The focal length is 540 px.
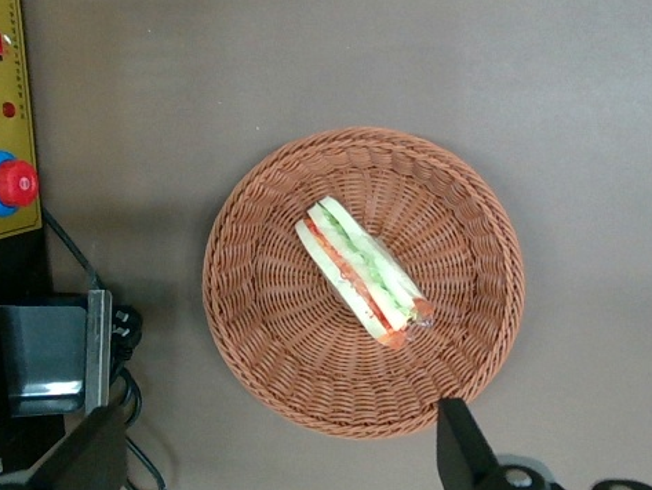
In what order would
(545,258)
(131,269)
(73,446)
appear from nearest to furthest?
1. (73,446)
2. (545,258)
3. (131,269)

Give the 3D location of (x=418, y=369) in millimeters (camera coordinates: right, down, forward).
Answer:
(93, 124, 536)

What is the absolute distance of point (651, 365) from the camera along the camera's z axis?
0.526 m

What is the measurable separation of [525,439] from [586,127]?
1.069 feet

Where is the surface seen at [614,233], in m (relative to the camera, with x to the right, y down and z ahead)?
(0.282, -0.011, 0.504)

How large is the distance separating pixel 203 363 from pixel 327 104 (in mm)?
300

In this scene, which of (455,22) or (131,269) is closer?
(455,22)

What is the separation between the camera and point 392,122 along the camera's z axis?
0.507 m

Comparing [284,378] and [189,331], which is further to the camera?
[189,331]

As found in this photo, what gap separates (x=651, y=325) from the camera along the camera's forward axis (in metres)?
0.518

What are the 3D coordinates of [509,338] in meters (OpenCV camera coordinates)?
(0.167, 0.085, 0.479)

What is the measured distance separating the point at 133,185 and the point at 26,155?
10.0 cm

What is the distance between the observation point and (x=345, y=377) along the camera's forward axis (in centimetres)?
54.9

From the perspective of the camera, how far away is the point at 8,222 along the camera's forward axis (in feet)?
1.667

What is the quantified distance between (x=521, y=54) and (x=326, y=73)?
0.606 ft

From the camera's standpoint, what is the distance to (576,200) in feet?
1.648

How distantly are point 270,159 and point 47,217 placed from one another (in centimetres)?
25.9

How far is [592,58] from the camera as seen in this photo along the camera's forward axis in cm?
47.5

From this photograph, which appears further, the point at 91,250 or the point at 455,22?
the point at 91,250

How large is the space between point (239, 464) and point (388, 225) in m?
0.314

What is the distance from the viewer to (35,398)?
518mm

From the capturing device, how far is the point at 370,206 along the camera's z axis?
20.14 inches

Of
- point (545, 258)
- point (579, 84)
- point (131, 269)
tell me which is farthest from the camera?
point (131, 269)
